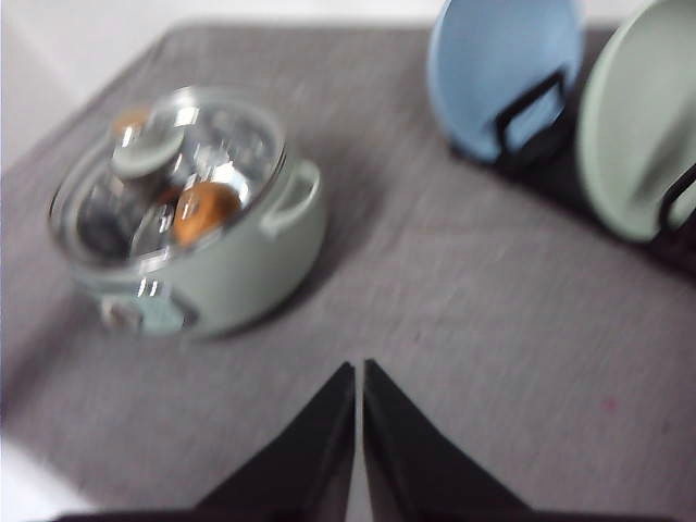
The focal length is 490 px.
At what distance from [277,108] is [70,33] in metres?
0.894

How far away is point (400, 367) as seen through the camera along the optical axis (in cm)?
42.9

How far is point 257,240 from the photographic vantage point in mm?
421

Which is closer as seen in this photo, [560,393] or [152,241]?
[560,393]

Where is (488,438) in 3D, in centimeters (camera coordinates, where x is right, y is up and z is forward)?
(10.1, -13.7, 37.8)

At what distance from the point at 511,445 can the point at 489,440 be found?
16 millimetres

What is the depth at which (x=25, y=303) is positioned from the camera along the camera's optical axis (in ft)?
1.988

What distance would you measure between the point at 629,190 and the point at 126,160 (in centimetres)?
43.4

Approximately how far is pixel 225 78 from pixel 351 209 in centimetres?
41.0

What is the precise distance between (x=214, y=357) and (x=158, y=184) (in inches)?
8.55

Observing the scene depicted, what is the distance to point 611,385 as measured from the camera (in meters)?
0.381

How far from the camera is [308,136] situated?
0.665 meters

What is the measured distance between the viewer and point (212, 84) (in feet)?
2.685

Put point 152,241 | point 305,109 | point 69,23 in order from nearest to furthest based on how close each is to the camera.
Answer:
point 152,241 → point 305,109 → point 69,23

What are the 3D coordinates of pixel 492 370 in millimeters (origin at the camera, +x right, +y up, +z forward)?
(112, -92, 410)

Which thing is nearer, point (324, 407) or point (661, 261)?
point (324, 407)

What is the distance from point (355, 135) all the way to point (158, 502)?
46.0 centimetres

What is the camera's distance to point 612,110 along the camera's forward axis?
1.241 feet

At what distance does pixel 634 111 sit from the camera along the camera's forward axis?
0.400 meters

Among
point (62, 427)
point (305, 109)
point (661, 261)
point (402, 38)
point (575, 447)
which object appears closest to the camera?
point (575, 447)

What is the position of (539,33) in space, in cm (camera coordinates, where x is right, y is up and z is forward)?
(18.8, 23.4, 51.1)

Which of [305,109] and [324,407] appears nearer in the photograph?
[324,407]

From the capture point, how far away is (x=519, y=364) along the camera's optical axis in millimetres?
408
